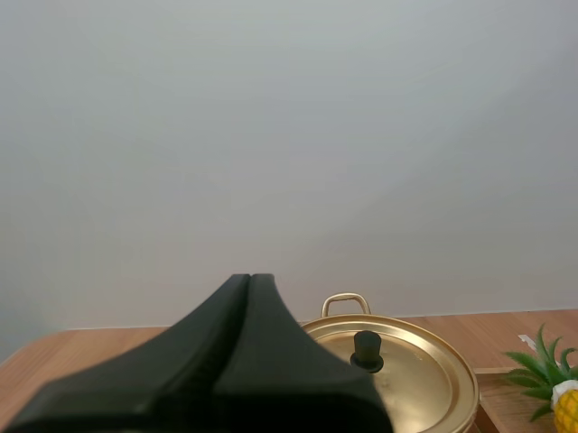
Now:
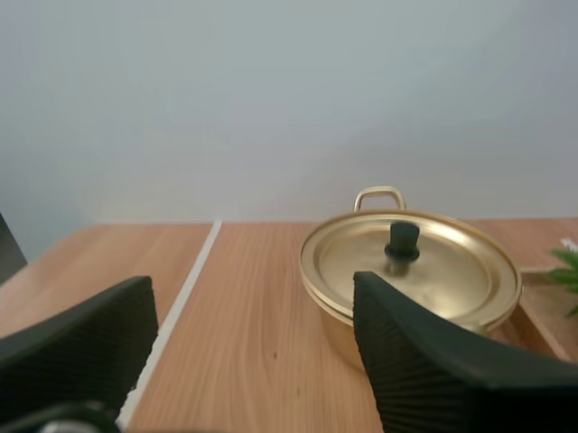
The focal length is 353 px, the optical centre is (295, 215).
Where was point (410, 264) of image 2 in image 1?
[375, 374]
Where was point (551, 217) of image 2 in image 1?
[507, 313]
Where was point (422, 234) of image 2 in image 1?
[386, 340]
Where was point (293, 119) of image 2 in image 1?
[264, 226]
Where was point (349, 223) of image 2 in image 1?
[318, 329]
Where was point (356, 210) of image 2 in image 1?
[323, 316]
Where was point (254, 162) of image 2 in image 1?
[227, 266]
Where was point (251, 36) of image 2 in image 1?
[227, 156]
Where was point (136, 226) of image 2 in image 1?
[104, 331]
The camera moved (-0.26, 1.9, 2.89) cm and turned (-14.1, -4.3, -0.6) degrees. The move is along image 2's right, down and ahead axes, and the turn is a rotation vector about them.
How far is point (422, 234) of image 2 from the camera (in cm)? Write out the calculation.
In image 1: (386, 340)
Lens distortion: small
Without the rotation = (386, 340) rotated by (14.1, 4.3, 0.6) degrees = (408, 251)
Parallax in y = 251 − 234 = 17 px
Pixels from centre = 251 − 215 = 36 px
Depth = (focal length × move down − pixels from centre × move ahead) / parallax = (353 × 1.9 − 36 × 2.89) / 17 = (670.7 − 104.04) / 17 = 566.66 / 17 = 33.3 cm
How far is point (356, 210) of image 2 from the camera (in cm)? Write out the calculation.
In image 1: (323, 316)
Lens distortion: small
Without the rotation = (323, 316) rotated by (14.1, 4.3, 0.6) degrees = (348, 227)
Parallax in y = 227 − 210 = 17 px
Pixels from centre = 227 − 215 = 12 px
Depth = (focal length × move down − pixels from centre × move ahead) / parallax = (353 × 1.9 − 12 × 2.89) / 17 = (670.7 − 34.68) / 17 = 636.02 / 17 = 37.4 cm
